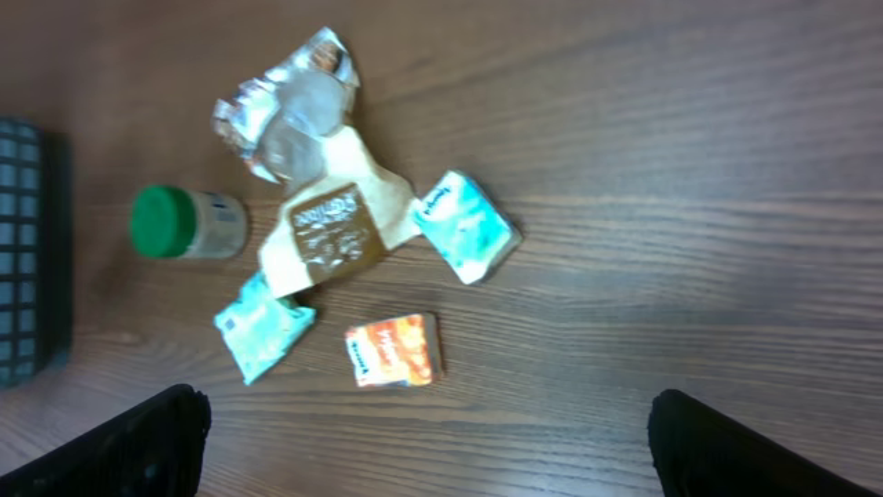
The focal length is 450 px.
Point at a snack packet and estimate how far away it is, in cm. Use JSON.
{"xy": [473, 236], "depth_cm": 32.4}
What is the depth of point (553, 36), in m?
0.330
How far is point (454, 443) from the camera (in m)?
0.356
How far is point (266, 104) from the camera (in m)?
0.385
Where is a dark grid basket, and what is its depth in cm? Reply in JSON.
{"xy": [35, 170], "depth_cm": 57.4}
